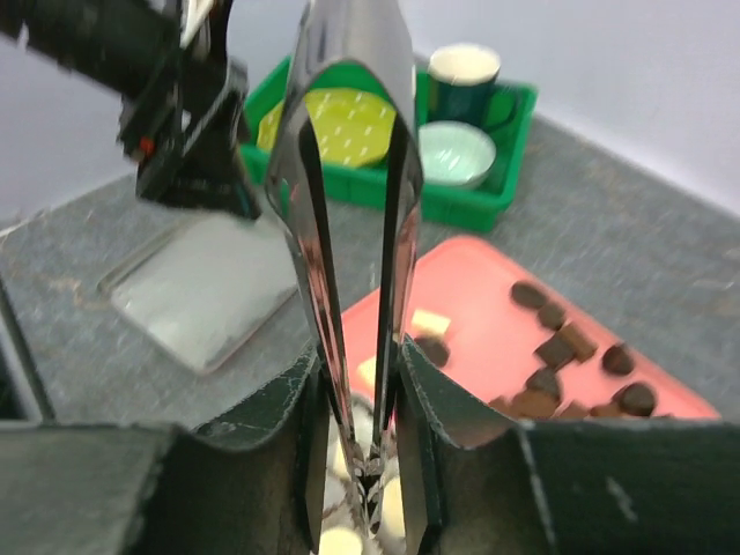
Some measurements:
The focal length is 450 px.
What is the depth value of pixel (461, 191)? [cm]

about 47.8 centimetres

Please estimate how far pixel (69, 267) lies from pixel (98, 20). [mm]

about 372 millimetres

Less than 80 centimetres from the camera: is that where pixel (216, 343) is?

yes

